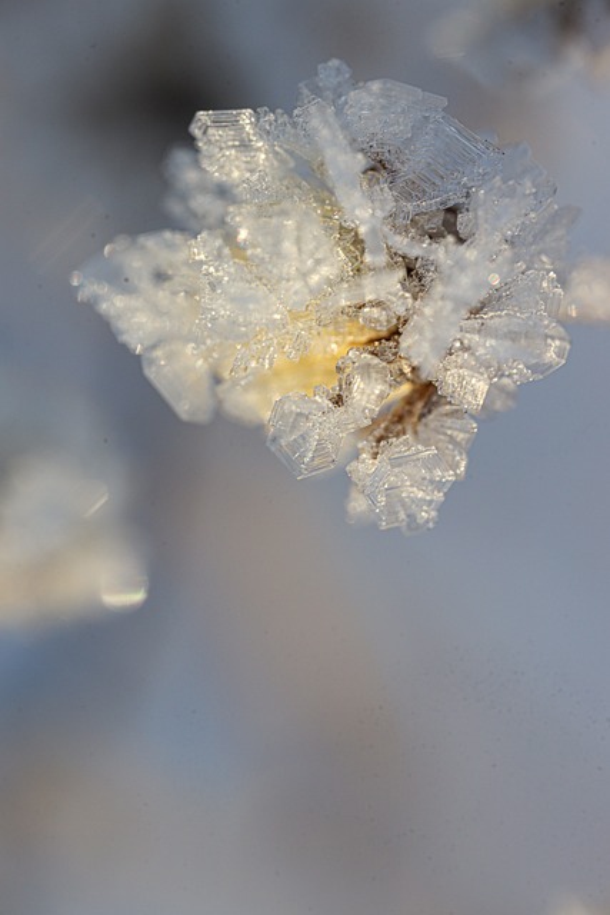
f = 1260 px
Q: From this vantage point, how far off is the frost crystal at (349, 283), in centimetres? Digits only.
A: 4.0
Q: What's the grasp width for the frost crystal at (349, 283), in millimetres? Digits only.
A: 15
